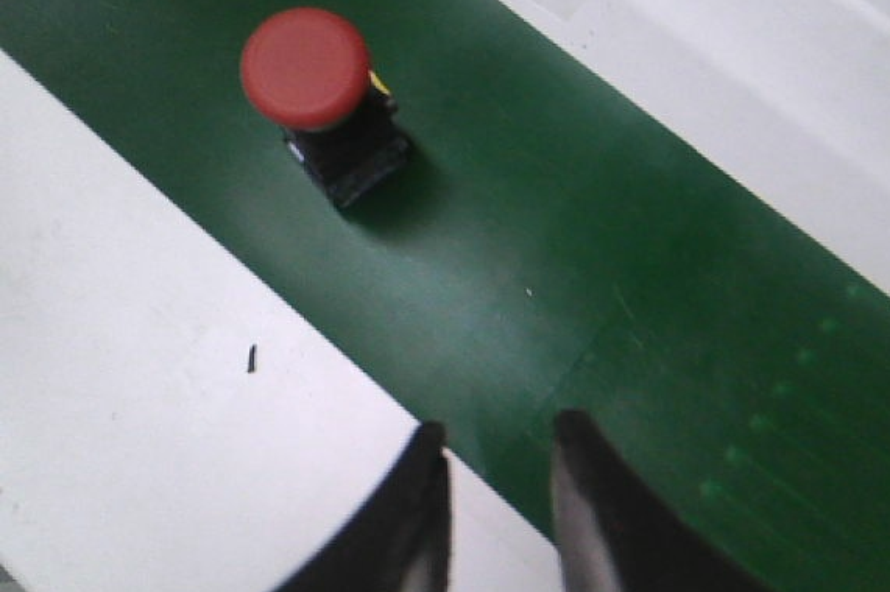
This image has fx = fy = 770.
Distance from the claw tips to the green conveyor belt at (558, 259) is estimated at 17.9 cm.
